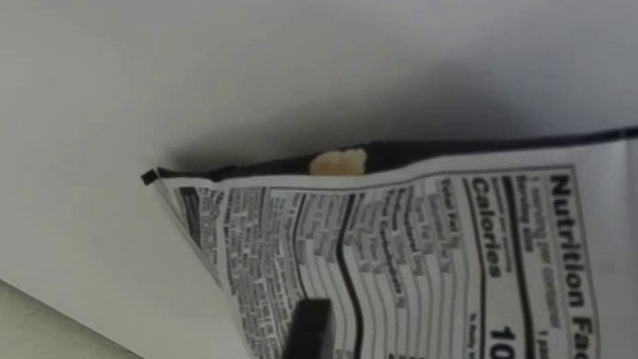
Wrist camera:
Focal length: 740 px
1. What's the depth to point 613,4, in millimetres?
Approximately 162 millimetres
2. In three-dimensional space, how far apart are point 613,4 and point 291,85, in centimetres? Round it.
Approximately 9 centimetres
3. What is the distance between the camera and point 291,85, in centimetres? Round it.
Approximately 22 centimetres
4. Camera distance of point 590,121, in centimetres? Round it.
Approximately 19 centimetres
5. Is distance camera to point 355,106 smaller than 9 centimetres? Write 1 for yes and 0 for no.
0
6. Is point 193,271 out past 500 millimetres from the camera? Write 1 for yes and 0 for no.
0
